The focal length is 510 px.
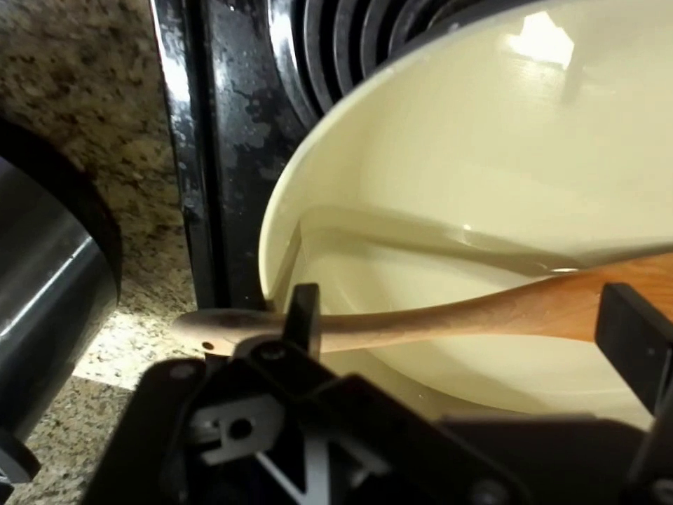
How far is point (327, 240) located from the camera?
0.928 feet

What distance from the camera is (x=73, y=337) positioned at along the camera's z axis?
378 mm

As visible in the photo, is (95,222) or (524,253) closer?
(524,253)

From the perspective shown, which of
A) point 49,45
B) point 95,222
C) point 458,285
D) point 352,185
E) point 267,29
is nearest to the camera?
point 267,29

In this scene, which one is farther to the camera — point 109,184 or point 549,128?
point 109,184

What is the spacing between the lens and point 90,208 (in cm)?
39.2

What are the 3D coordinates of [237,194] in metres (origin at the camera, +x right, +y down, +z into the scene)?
(-0.058, -0.034, 0.305)

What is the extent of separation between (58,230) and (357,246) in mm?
210

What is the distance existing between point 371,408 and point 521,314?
0.560ft

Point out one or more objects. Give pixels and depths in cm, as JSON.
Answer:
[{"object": "orange-brown wooden spatula", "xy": [510, 317], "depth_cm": 24.0}]

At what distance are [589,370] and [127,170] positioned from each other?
0.34 m

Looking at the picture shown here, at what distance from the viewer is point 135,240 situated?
0.44 m

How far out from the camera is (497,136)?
0.22 meters

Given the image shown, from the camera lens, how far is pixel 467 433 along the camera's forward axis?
90 mm

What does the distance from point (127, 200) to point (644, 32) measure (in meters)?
0.36

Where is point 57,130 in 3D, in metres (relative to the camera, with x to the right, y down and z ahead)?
(-0.195, -0.085, 0.373)

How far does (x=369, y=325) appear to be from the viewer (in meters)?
0.24

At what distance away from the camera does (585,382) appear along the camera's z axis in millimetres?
310
